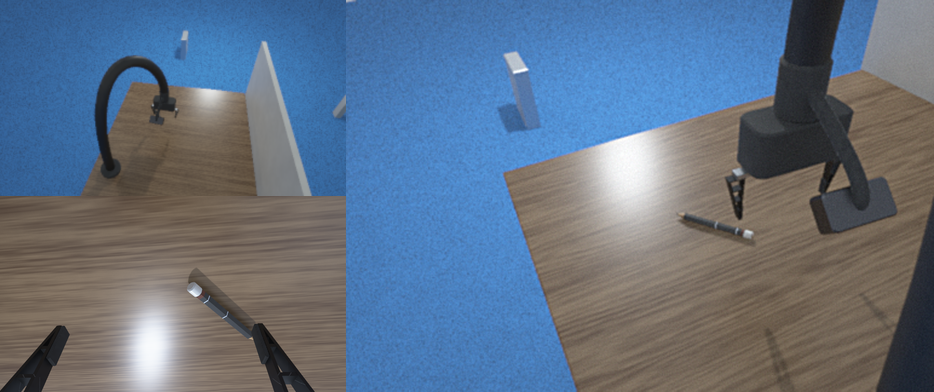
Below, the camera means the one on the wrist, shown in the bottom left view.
<question>the camera and the pencil @ 218,309 more than 250 millimetres apart?</question>
<answer>No</answer>
<question>The spot at 157,271 — depth, in millimetres? Digits only.</question>
<answer>169</answer>
<question>How distant is the pencil @ 218,309 from the spot at 194,335, in millimetres? Digits only.</question>
<answer>54</answer>
<question>Estimate the camera's range to the spot at 157,291. Measure in millimetres. Digits only.</question>
<answer>184</answer>
<question>How much is the distance from the spot at 157,271 to the spot at 131,198, in millimetres? Digits only.</question>
<answer>58</answer>
<question>how about the spot at 142,348, is it farther than 580 millimetres from the camera</question>
<answer>No</answer>
<question>What's the distance to the spot at 305,357 from the camera position, in millimetres? Digits only.</question>
<answer>256</answer>
<question>Need depth of the spot at 131,198 from the camera. Measure in millimetres. Digits only.</question>
<answer>131</answer>
